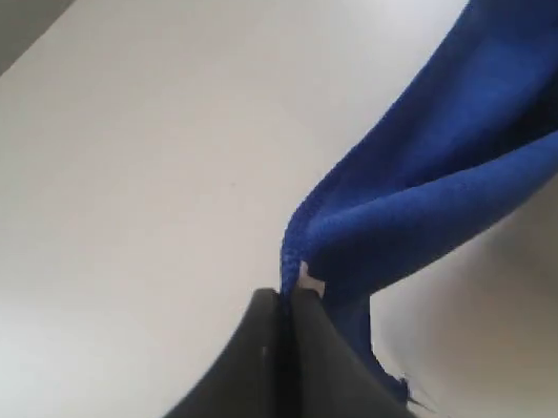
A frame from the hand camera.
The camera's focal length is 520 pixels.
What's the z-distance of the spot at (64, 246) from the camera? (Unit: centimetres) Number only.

54

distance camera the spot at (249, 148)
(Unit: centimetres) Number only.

51

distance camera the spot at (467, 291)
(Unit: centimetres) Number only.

41

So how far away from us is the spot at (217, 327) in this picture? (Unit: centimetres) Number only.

46

